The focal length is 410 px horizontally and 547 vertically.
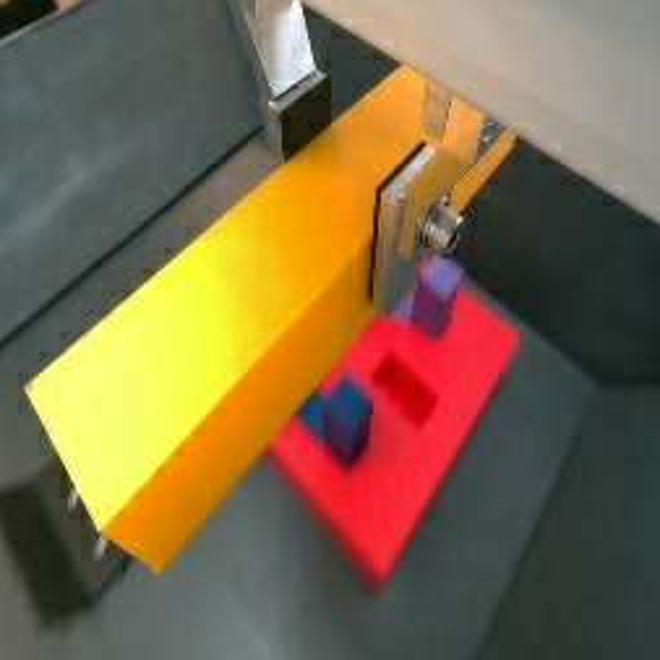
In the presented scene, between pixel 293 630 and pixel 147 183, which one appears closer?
pixel 293 630

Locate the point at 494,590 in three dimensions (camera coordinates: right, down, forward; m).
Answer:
(0.149, 0.178, 0.369)

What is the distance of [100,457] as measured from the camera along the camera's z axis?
0.325 feet

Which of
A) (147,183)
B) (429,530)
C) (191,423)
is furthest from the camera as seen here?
(147,183)

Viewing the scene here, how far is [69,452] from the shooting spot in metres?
0.100

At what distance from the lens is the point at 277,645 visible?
1.146ft

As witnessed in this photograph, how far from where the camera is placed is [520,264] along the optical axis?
460 millimetres

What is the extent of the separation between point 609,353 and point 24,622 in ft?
1.964

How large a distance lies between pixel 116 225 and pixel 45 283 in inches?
3.90

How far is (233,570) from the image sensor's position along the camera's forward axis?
1.228ft

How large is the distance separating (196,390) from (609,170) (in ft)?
0.308

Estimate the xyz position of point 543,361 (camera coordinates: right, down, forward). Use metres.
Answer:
(0.246, 0.027, 0.469)

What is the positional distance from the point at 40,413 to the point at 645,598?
38.5cm

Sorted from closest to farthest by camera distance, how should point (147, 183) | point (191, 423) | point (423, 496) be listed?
1. point (191, 423)
2. point (423, 496)
3. point (147, 183)

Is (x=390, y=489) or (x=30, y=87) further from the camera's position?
(x=30, y=87)

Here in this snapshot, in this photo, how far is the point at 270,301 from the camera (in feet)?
0.396

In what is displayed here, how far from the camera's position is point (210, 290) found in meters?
0.122

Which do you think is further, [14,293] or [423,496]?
[14,293]

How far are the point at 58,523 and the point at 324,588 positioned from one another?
0.260m

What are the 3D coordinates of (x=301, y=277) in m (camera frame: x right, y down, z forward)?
(-0.009, -0.012, 0.125)

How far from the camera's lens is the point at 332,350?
146mm

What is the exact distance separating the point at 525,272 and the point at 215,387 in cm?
43.7

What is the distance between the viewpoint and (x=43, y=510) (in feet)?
1.270
